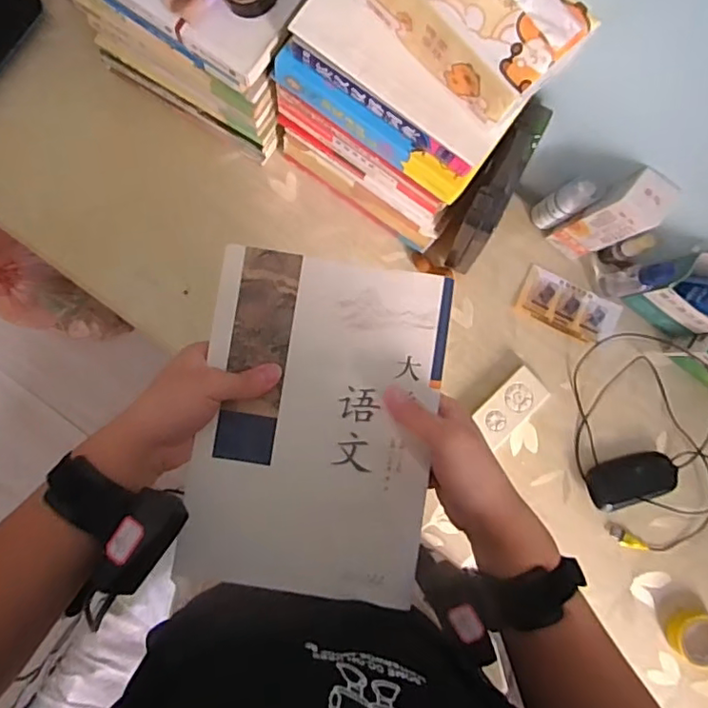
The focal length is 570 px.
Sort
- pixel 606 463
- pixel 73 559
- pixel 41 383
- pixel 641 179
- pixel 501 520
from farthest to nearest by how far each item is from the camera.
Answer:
pixel 41 383 > pixel 606 463 > pixel 641 179 > pixel 501 520 > pixel 73 559

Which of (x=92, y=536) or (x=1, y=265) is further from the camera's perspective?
(x=1, y=265)

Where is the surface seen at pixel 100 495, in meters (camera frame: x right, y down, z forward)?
(-0.169, 0.094, 0.375)

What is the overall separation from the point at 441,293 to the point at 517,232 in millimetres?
330

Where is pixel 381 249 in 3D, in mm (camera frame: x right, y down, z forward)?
(34, -133, 723)

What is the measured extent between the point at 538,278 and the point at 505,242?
0.061 meters

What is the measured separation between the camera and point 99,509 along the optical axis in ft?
1.226

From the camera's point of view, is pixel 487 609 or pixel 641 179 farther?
pixel 641 179

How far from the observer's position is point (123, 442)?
38.9 centimetres

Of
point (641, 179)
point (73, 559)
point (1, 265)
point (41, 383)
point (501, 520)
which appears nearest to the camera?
point (73, 559)

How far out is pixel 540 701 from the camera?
17.00 inches

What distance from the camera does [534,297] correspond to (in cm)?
74.1

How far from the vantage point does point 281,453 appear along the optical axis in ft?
1.462

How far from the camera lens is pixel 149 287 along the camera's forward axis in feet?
2.237

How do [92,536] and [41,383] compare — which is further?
[41,383]

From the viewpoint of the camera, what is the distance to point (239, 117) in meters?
0.622

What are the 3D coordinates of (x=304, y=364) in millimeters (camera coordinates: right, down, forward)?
(-39, 8, 447)

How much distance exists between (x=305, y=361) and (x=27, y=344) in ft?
3.748

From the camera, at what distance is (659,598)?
752 millimetres

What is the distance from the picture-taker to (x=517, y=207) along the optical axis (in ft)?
2.402

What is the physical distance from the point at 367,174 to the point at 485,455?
340 mm

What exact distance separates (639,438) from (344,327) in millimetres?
486

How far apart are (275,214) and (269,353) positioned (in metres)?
0.321
